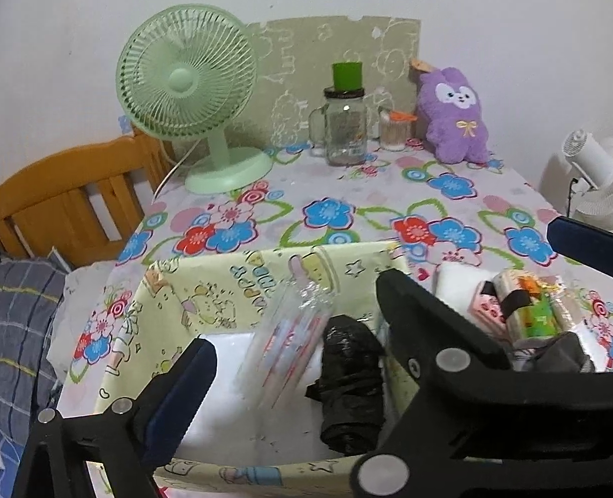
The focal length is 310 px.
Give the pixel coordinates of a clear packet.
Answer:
(288, 352)

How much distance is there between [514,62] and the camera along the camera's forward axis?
1.651 feet

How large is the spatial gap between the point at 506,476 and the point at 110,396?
0.19 meters

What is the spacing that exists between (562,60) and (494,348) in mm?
900

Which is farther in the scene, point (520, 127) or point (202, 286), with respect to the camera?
point (520, 127)

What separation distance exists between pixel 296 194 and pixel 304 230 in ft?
0.32

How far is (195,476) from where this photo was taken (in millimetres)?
103

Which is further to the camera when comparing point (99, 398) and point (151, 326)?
point (151, 326)

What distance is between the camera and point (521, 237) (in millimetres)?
344

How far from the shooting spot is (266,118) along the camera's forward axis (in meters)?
0.61

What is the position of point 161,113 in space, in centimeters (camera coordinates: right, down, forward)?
(-21.3, -19.4, 37.8)

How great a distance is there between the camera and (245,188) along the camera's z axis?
511mm

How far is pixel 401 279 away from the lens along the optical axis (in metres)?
0.09

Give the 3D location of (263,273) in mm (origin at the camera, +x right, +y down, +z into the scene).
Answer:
(-32, 18, 224)

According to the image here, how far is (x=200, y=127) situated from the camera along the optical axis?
421 millimetres

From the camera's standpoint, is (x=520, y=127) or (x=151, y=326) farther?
(x=520, y=127)

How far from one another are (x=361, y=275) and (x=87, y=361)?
1.012 ft

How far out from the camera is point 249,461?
183 millimetres
